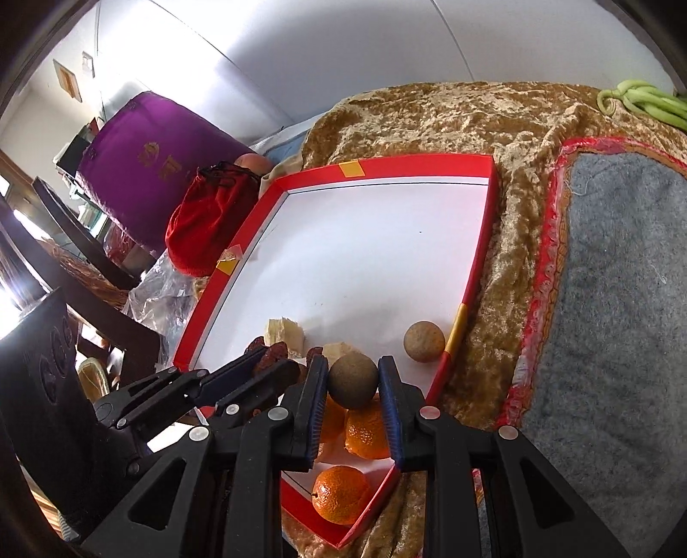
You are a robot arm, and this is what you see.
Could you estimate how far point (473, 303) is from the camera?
Approximately 0.134 m
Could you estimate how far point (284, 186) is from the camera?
Approximately 0.310 m
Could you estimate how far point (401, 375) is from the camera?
Approximately 0.144 m
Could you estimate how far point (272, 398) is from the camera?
Approximately 0.126 m
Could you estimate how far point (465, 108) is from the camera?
Approximately 0.208 m
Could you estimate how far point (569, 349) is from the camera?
Approximately 0.100 m
